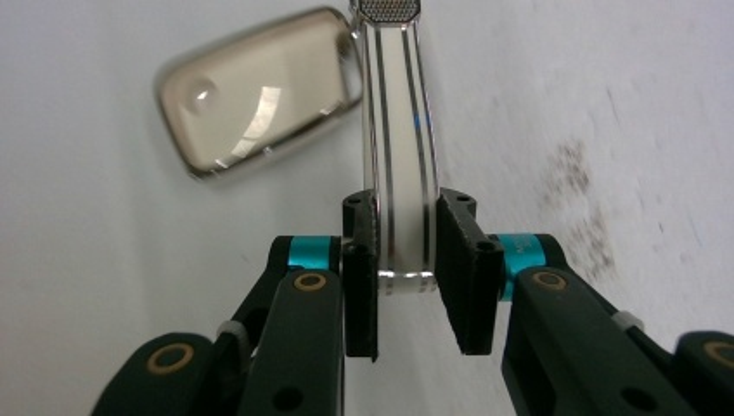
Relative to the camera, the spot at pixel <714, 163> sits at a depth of 13.8 centimetres.
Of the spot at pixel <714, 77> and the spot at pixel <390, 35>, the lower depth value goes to the spot at pixel <390, 35>.
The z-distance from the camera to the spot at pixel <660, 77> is 14.1 centimetres.
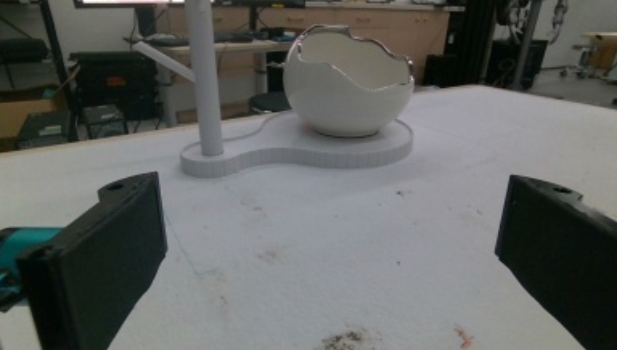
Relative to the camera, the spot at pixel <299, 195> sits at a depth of 28.1 centimetres.
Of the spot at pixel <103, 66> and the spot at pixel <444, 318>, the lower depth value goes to the spot at pixel <444, 318>.
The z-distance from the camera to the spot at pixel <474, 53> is 137.4 centimetres.
